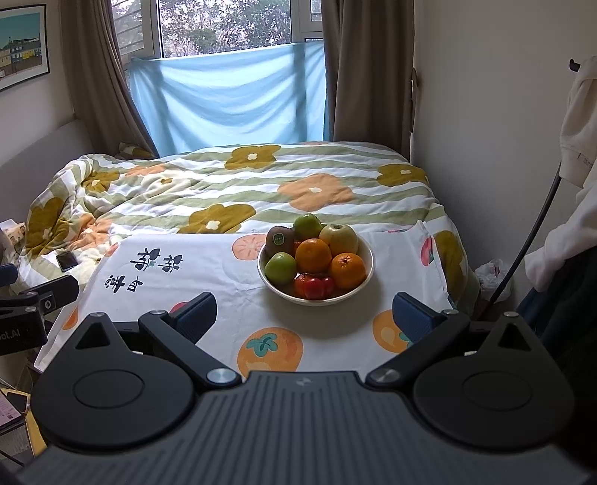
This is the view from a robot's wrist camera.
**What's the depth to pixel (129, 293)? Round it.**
45 cm.

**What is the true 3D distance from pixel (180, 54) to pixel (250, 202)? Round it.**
123 cm.

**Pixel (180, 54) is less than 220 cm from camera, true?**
Yep.

